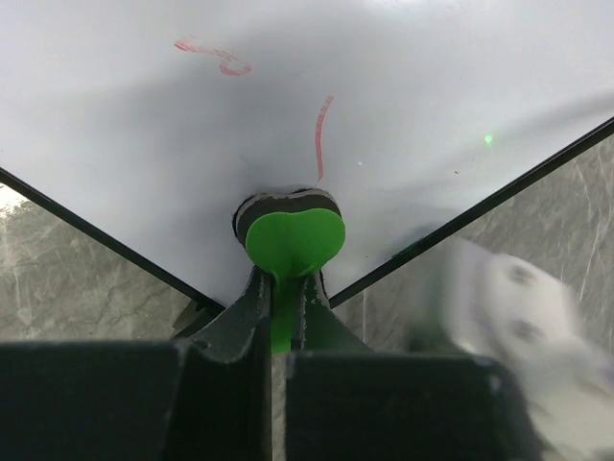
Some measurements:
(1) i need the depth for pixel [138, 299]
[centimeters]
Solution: 18.4 centimeters
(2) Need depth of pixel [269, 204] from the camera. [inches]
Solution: 4.9 inches
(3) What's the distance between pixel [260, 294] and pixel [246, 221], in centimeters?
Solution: 2.6 centimeters
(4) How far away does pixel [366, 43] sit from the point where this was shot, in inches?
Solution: 4.6 inches
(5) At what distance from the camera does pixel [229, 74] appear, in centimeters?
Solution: 12.2 centimeters
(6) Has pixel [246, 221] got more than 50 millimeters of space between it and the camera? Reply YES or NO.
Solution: YES
